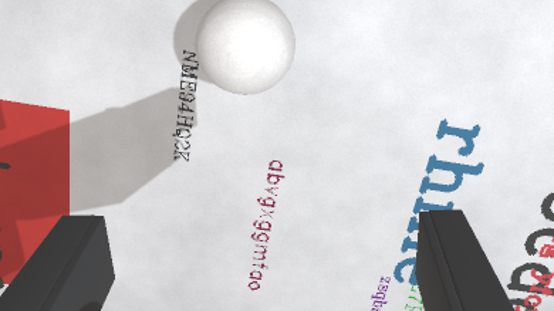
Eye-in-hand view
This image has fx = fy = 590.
Give the two-axis move, ignoring depth, that centers the gripper on the ball. Answer in a sentence.
Answer:
The move is 0.6 in to the left and 0.2 in up.
How far past the fingertips, in the pointing direction, is the ball? Answer in a sentence.
Answer:
The ball is 4.8 in ahead.
